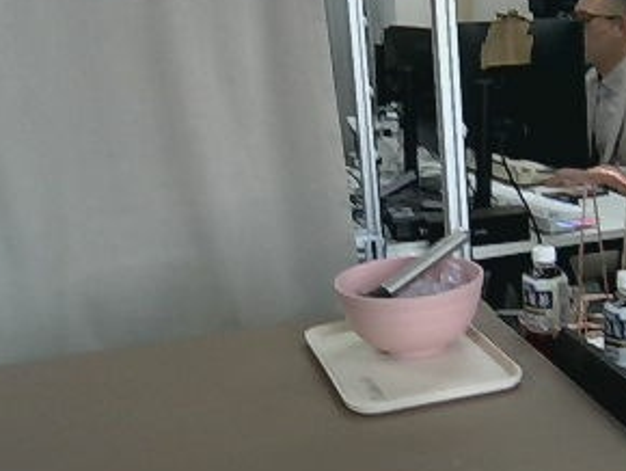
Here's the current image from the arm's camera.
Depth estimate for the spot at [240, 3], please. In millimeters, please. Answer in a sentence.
The spot at [240, 3] lies at roughly 2026 mm from the camera.
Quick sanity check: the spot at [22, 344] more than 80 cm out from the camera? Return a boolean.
True
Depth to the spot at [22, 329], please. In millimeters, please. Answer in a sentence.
Relative to the camera, the spot at [22, 329] sits at a depth of 2056 mm.
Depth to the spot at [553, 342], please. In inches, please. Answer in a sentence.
Measured from the camera, the spot at [553, 342] is 50.9 in away.
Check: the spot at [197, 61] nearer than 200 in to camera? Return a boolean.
True
